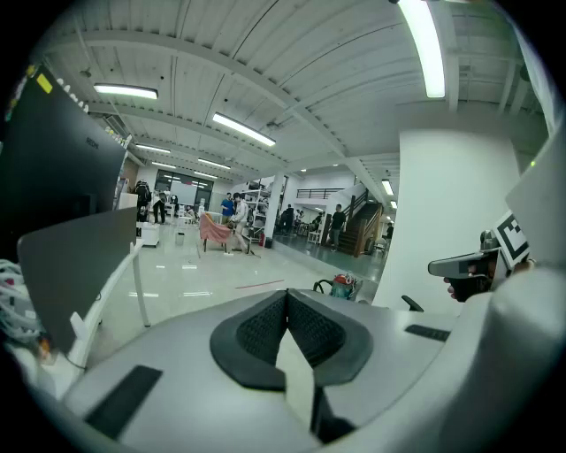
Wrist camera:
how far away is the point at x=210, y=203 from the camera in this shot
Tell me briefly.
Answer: The point at x=210, y=203 has a depth from the camera of 5.03 m.
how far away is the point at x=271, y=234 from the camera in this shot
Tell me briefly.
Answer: The point at x=271, y=234 has a depth from the camera of 4.62 m.
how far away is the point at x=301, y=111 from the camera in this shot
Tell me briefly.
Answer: The point at x=301, y=111 has a depth from the camera of 1.67 m.
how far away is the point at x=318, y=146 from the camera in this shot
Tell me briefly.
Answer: The point at x=318, y=146 has a depth from the camera of 2.84 m.
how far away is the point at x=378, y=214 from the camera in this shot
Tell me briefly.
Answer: The point at x=378, y=214 has a depth from the camera of 4.72 m.
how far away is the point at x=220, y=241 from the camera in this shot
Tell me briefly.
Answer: The point at x=220, y=241 has a depth from the camera of 2.97 m.
